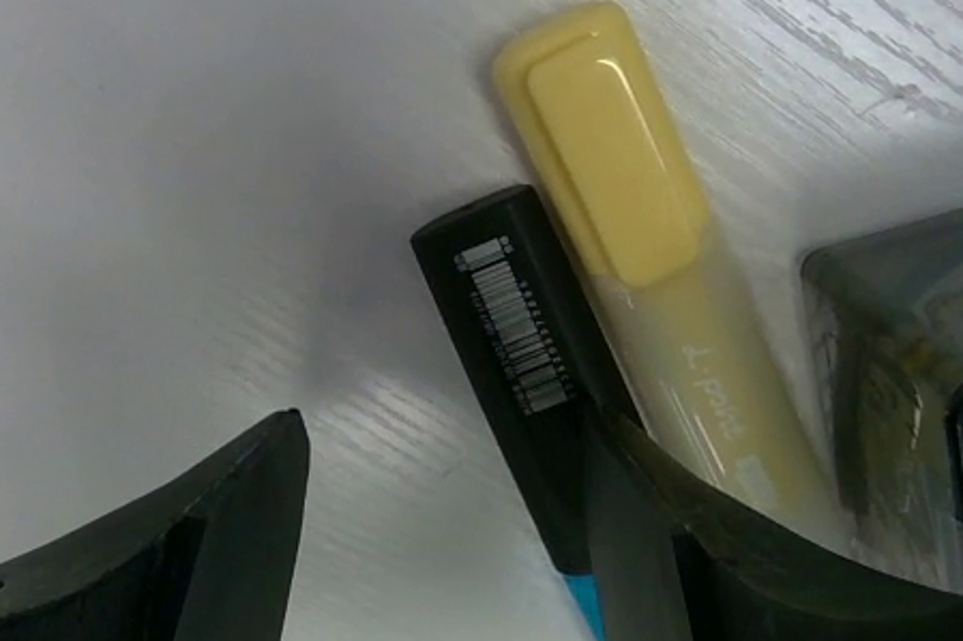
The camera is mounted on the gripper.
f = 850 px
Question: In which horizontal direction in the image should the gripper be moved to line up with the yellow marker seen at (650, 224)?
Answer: right

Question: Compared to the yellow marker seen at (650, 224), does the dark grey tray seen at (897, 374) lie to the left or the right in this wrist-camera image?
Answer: right

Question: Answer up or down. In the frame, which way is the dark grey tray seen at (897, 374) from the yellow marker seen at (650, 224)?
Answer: down

